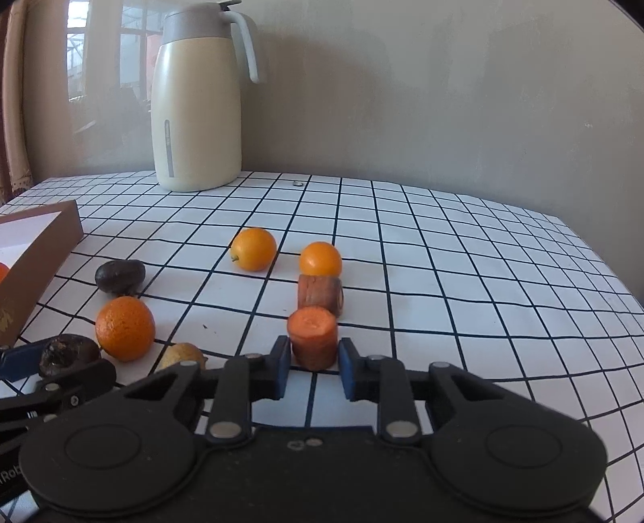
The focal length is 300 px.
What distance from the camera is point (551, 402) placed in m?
0.137

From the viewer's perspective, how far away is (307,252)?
0.728ft

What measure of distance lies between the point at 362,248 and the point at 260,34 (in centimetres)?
38.2

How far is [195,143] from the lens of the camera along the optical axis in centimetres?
34.0

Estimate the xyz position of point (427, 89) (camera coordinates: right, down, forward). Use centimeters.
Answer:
(17.2, -28.5, 37.7)

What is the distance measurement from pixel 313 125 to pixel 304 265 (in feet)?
1.018

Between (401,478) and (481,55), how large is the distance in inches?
21.07

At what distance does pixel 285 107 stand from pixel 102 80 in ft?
1.326

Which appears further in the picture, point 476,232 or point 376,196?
point 376,196

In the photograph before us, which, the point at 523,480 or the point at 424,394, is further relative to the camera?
the point at 424,394

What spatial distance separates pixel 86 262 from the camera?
0.235 meters

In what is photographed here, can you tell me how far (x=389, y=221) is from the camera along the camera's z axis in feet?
1.098

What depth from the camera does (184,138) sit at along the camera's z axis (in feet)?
1.085

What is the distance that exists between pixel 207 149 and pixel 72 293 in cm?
24.8

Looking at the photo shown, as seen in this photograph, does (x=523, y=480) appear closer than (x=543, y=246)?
Yes

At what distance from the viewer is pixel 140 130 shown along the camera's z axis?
0.454 meters

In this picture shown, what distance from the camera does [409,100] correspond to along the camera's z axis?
0.392 metres

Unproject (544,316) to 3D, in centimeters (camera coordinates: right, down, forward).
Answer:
(20.3, 3.9, 20.7)

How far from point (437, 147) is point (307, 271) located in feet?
1.156

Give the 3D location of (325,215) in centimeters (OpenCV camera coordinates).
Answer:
(1.1, -6.6, 33.6)

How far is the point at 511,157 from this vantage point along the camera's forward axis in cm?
40.9

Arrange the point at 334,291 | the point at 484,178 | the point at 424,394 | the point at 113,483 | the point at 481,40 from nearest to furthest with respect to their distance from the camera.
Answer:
1. the point at 113,483
2. the point at 424,394
3. the point at 334,291
4. the point at 481,40
5. the point at 484,178

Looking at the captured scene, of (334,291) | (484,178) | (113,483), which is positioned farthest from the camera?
(484,178)
